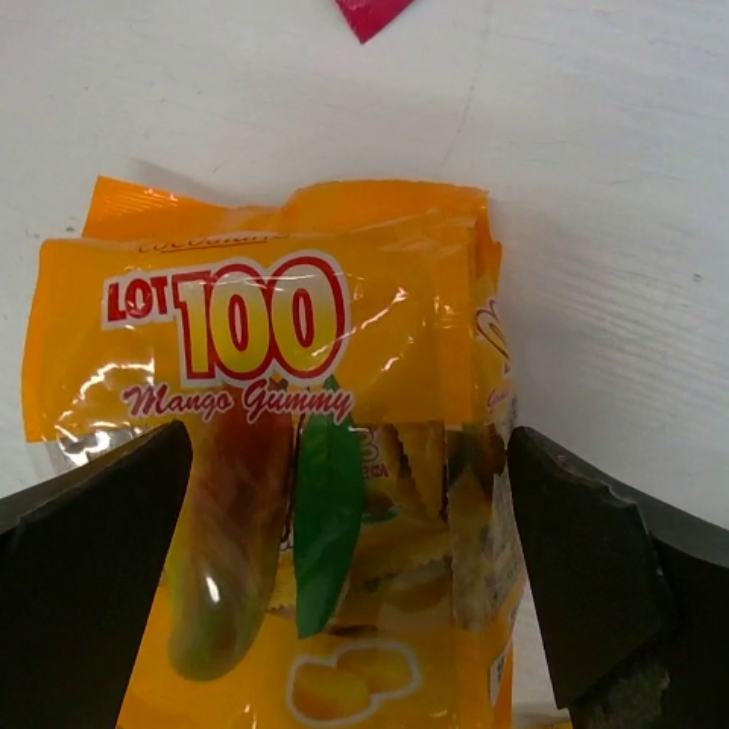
Query: The orange-yellow bag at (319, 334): how far in front of the fingers, along the direction the hand points? (in cm) Tell me briefly.
Result: I'd say 0.9 cm.
